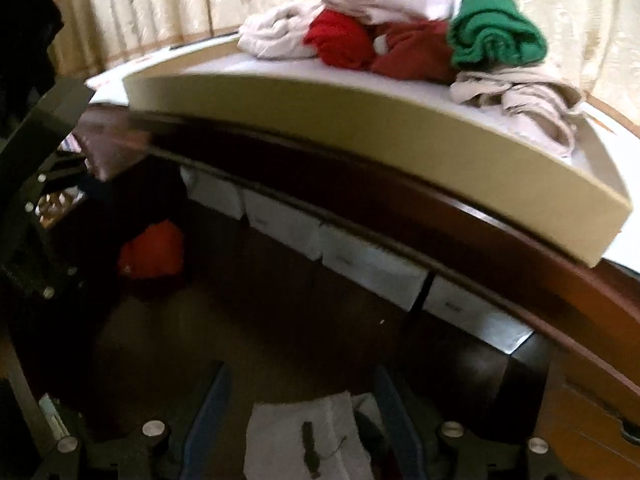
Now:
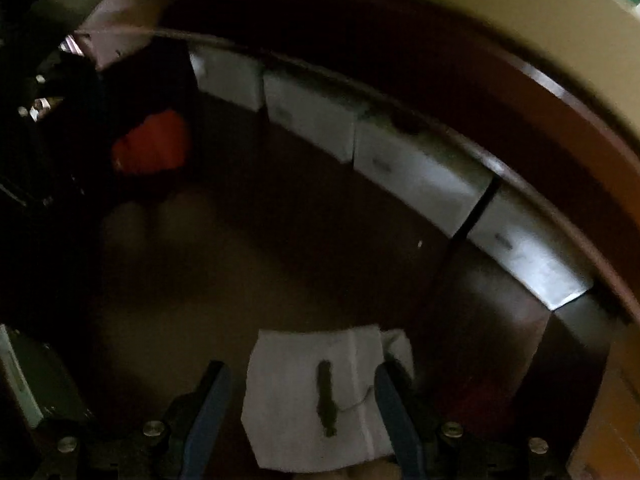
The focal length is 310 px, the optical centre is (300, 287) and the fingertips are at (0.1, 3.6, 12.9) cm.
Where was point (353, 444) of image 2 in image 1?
out of view
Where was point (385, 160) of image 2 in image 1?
[345, 256]
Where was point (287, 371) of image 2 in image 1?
[277, 432]
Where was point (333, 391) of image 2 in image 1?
[315, 444]
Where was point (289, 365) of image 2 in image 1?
[279, 427]
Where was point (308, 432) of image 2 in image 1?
[298, 477]
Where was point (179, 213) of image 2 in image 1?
[179, 310]
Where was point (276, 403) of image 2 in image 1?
[270, 457]
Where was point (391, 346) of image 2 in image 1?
[360, 407]
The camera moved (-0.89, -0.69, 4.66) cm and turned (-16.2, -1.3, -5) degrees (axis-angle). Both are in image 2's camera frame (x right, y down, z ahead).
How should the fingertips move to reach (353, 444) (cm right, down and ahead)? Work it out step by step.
Same point in image 1: out of view, so can't triangulate
Depth by eye ~ 13.3 cm
Right of the camera ~ 2.5 cm
Down from the camera ~ 7.5 cm
Offset = (right, down, depth) - fingertips = (2.5, 7.5, 13.3) - (0.1, 3.6, 12.9) = (2.4, 3.9, 0.4) cm
Is that point where the fingertips would close? no
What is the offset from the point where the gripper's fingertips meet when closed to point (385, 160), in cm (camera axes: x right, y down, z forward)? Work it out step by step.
Same point in image 1: (345, 256)
Lens distortion: too large to triangulate
Depth by eye ~ 19.6 cm
Right of the camera ~ 5.8 cm
Down from the camera ~ -8.9 cm
Offset = (right, down, depth) - fingertips = (5.8, -8.9, 19.6) - (0.1, 3.6, 12.9) = (5.7, -12.5, 6.7) cm
Is that point where the fingertips would close? no
